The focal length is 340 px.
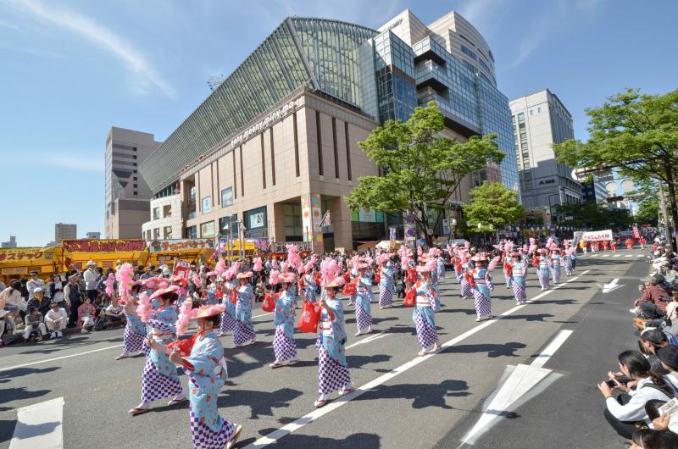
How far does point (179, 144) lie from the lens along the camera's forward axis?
67250 mm

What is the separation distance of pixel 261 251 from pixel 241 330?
789 inches

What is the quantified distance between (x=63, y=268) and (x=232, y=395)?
18.0 meters

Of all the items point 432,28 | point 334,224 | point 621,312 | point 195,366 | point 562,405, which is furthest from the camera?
point 432,28

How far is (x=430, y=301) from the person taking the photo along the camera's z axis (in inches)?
281

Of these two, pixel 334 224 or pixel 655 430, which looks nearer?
pixel 655 430

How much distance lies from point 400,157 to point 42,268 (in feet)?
68.0

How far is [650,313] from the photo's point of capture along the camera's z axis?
6.44m

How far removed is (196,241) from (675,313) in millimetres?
24515

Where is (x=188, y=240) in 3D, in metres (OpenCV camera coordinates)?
(-10.77, 1.12, 24.00)

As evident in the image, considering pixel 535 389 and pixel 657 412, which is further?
pixel 535 389

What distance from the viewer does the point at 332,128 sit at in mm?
40625

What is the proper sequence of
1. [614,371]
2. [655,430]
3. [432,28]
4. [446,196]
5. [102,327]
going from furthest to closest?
[432,28] > [446,196] > [102,327] > [614,371] > [655,430]

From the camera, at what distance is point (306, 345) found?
8227 mm

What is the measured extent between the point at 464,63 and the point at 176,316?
75.5 metres

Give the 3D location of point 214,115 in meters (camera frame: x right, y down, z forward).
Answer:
(-20.19, -17.71, 54.53)

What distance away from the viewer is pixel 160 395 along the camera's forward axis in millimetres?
5109

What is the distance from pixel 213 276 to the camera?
10578mm

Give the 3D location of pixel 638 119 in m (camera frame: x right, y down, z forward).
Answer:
(14.00, -4.89, 15.67)

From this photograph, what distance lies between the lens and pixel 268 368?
6.69 meters

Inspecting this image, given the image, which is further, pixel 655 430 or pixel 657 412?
pixel 657 412

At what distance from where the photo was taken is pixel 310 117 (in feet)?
126

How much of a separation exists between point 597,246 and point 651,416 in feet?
153
